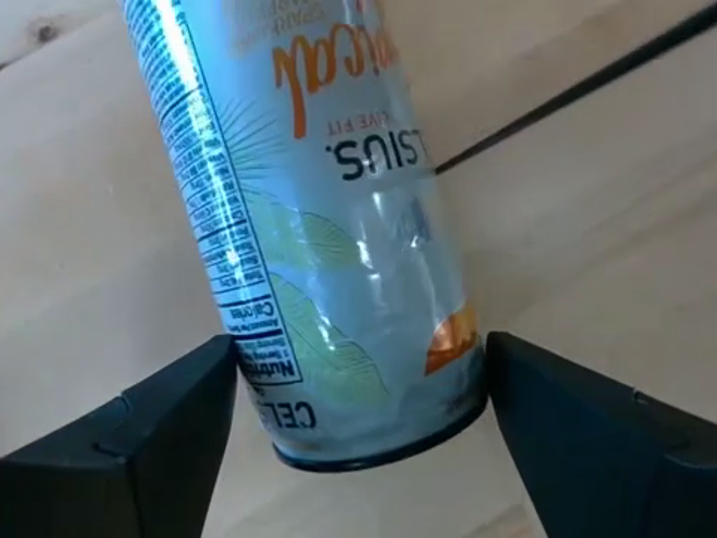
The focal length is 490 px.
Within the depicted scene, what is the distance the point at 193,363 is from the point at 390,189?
0.05 m

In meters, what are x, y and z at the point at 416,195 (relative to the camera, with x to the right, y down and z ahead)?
(0.011, -0.014, 0.095)

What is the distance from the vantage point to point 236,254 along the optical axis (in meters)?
0.09

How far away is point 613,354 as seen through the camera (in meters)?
0.15

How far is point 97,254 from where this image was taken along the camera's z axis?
0.440 ft

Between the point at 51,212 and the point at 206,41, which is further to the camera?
the point at 51,212

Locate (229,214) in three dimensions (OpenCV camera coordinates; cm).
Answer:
(-2.5, -1.0, 9.1)

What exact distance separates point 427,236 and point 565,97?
0.274 ft

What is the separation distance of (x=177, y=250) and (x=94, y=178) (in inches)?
1.22

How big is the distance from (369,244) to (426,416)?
3.5 cm

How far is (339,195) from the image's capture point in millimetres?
89

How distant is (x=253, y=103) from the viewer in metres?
0.09

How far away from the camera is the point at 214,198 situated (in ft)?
0.30

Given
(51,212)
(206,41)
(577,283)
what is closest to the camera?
(206,41)

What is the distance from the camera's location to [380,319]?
91 mm

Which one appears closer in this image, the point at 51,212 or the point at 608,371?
the point at 51,212

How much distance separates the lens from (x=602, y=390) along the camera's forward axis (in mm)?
79
